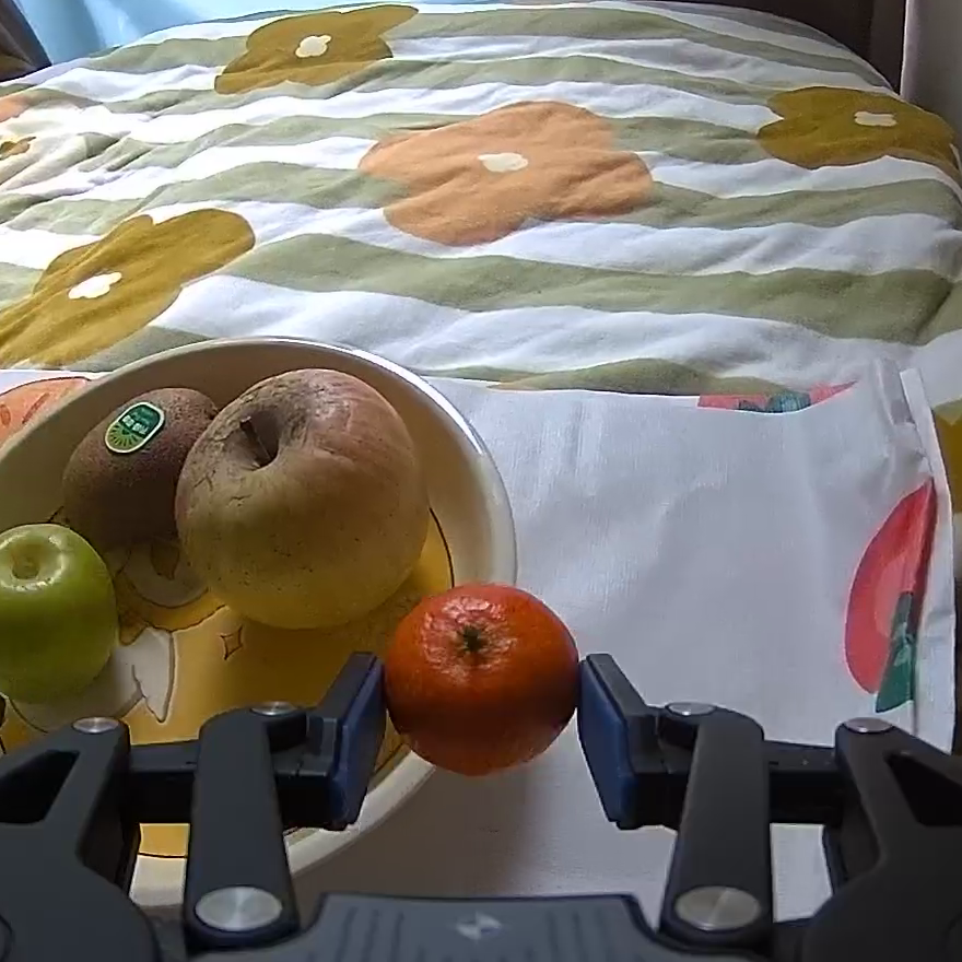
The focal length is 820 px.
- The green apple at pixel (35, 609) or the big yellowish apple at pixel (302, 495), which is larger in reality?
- the big yellowish apple
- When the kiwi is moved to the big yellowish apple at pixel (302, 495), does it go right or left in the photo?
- right
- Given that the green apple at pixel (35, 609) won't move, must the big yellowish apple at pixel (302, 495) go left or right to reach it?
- left
